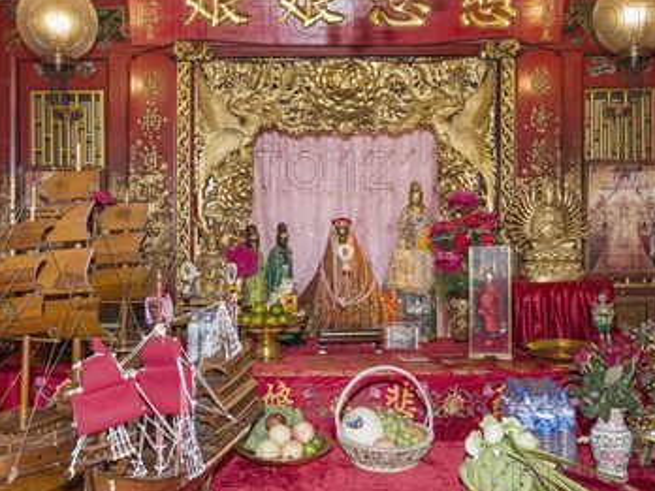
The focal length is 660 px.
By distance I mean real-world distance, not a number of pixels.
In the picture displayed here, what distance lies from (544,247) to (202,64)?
128 inches

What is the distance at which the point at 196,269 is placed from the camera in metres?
5.04

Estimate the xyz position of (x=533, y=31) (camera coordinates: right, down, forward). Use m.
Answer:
(1.71, -1.79, 5.40)

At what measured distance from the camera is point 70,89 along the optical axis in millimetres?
5657

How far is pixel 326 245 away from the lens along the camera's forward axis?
19.7 feet

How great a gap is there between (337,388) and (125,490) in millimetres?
1865

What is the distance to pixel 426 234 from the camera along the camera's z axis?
5.35 m

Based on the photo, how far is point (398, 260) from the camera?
5.42 m

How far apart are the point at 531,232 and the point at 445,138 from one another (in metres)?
1.12

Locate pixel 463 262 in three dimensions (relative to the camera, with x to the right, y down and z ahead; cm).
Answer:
(95, 11, 457)

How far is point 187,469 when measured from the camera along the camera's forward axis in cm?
225

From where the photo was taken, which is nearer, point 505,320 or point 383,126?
point 505,320

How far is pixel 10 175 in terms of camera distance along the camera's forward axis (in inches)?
221

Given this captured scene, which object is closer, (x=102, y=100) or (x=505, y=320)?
(x=505, y=320)

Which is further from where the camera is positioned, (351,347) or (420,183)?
(420,183)

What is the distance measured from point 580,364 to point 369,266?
2.98 meters

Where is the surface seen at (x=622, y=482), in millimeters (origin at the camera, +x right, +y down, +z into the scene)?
(1116, 897, 2533)

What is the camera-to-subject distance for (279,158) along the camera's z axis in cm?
613

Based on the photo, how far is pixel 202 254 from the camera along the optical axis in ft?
18.6

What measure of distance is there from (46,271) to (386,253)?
3989 millimetres

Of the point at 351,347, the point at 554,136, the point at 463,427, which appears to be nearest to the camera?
the point at 463,427

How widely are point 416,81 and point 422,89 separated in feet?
0.27

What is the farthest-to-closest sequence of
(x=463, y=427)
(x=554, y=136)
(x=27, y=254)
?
(x=554, y=136)
(x=463, y=427)
(x=27, y=254)
